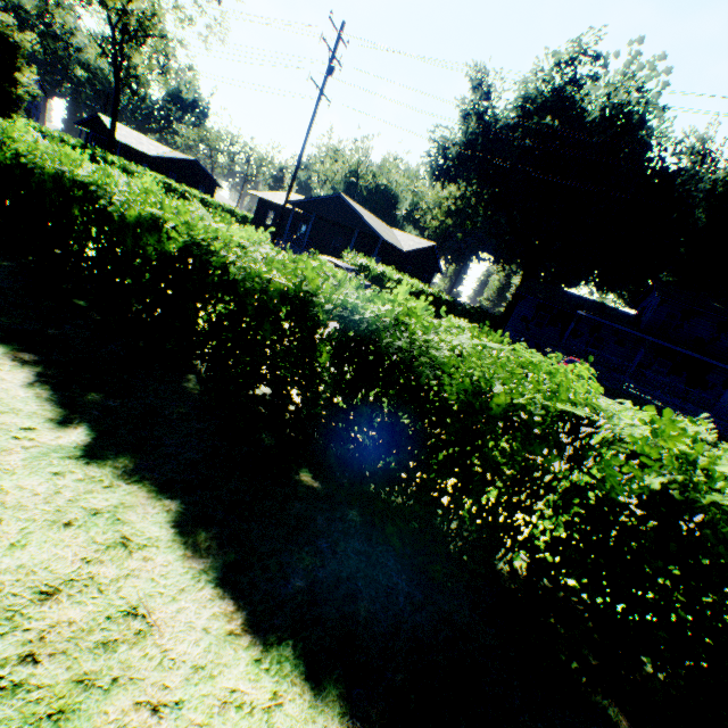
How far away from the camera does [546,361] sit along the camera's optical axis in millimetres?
2871

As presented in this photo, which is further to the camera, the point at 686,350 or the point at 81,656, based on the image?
the point at 686,350

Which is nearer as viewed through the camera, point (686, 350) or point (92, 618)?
point (92, 618)

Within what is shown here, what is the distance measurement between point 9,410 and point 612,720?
4641mm

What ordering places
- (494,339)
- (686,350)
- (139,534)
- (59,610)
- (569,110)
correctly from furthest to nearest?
(569,110), (686,350), (494,339), (139,534), (59,610)

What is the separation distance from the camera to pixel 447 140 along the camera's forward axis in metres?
53.2

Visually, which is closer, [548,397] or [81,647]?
[81,647]

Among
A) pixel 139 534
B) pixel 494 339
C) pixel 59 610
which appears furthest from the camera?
pixel 494 339

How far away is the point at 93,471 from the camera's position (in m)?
2.51

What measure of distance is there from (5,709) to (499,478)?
250 centimetres

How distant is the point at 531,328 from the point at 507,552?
3579 centimetres

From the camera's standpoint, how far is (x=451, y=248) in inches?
3127

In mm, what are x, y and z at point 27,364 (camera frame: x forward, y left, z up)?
(3336, 3081, -5)

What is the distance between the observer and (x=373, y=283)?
24.6 m

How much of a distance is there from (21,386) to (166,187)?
5440 centimetres

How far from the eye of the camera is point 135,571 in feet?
6.54

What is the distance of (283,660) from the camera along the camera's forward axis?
187 cm

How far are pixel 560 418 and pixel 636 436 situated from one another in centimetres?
54

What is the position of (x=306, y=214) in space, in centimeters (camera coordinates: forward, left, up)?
(3700, 584, 1520)

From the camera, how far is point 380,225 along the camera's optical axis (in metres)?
34.6

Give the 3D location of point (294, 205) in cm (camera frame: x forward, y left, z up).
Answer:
(3434, 660, 1497)

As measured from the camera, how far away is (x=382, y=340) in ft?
8.83

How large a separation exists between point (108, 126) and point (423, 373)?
63348 mm
